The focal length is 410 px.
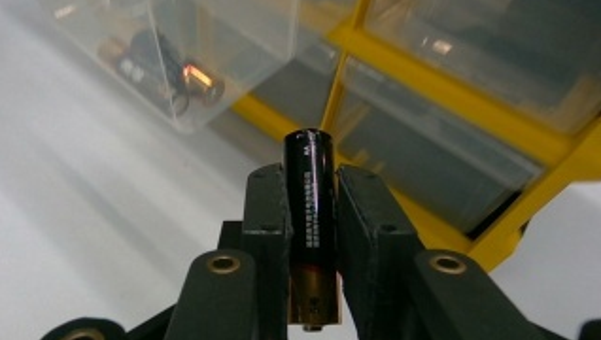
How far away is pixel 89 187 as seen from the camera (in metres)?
0.279

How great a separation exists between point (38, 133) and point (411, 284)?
32.3 cm

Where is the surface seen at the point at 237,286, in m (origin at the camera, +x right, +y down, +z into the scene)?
(-0.010, 0.018, 0.063)

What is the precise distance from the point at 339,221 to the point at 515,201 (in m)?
0.165

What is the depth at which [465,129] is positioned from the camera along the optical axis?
214 mm

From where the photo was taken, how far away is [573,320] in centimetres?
27.1

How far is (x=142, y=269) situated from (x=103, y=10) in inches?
6.11

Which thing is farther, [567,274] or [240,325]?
[567,274]

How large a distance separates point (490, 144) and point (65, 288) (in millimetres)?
249

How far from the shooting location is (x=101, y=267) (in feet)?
0.803

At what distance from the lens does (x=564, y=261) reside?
0.300 meters

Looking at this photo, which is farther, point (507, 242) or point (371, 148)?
point (371, 148)

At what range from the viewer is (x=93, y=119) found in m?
0.319

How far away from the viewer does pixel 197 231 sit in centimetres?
27.1

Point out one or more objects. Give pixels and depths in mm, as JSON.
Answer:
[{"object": "drawer", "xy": [188, 33], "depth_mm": 148}, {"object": "black AA battery", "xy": [309, 203], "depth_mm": 104}]

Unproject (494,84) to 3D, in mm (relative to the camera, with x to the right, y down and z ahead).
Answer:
(91, -41, 199)

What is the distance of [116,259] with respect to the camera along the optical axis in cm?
24.9

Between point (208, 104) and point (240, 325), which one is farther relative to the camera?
point (208, 104)
